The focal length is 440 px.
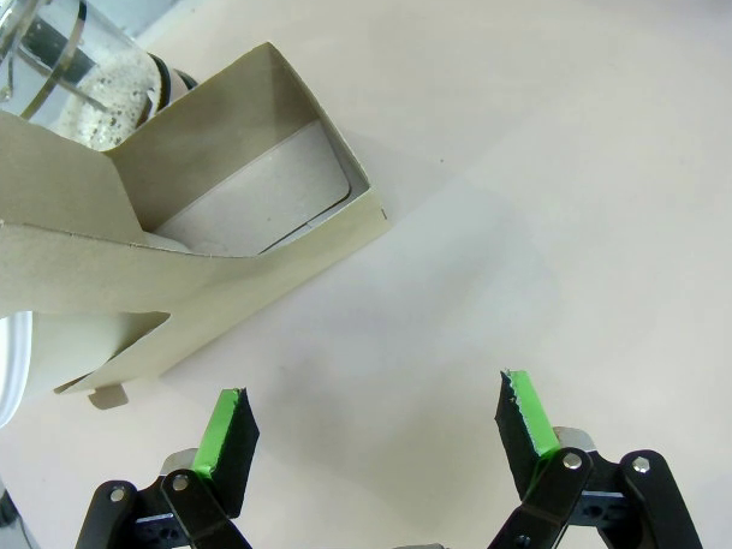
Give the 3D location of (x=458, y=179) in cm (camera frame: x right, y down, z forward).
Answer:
(5.3, -5.4, 24.1)

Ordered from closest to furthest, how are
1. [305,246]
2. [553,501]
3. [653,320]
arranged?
[553,501] < [305,246] < [653,320]

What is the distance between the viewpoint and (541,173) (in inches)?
9.23

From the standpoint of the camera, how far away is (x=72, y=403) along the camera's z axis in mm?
264

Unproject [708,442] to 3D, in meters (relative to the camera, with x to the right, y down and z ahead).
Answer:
(0.221, 0.108, 0.204)

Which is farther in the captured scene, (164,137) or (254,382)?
(254,382)

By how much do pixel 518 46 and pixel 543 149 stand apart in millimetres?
74

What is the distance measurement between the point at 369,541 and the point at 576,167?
0.835ft

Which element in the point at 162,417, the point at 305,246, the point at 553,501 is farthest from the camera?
the point at 162,417

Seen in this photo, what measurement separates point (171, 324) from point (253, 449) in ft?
0.250

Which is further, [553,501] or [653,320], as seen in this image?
[653,320]

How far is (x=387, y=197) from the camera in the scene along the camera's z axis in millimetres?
245

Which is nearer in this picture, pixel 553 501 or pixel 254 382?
pixel 553 501

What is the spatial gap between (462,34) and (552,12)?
0.228ft

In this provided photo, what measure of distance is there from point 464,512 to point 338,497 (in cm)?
7.5

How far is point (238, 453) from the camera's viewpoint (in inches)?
4.51

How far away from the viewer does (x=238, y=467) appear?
0.112m

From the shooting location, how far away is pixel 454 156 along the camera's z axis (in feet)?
0.794

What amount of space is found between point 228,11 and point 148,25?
0.254 feet

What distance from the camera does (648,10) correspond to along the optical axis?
0.761 ft

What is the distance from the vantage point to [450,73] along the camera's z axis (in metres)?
0.247

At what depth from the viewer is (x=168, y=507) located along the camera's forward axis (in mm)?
83

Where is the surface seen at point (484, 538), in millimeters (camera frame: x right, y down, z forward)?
(71, 157, 220)
